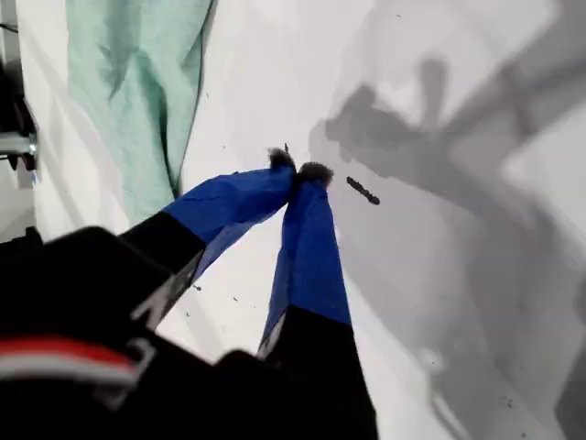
Q1. Which lies at a shorter distance from the camera: the surface at (x=89, y=25) or the surface at (x=334, y=109)?
A1. the surface at (x=334, y=109)

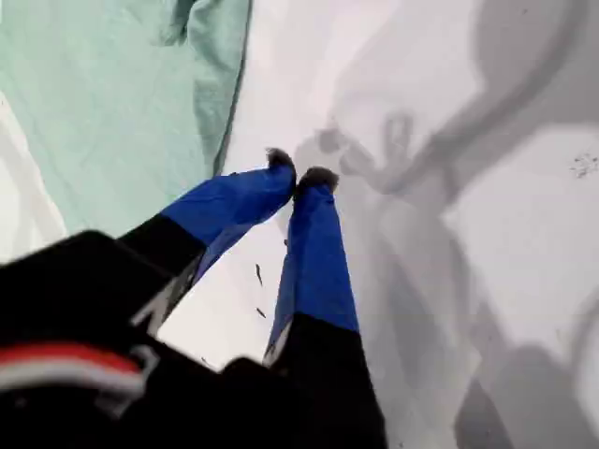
Q2. Which lies at a shorter distance from the camera: the surface at (x=239, y=267) or the surface at (x=51, y=190)?
A2. the surface at (x=239, y=267)

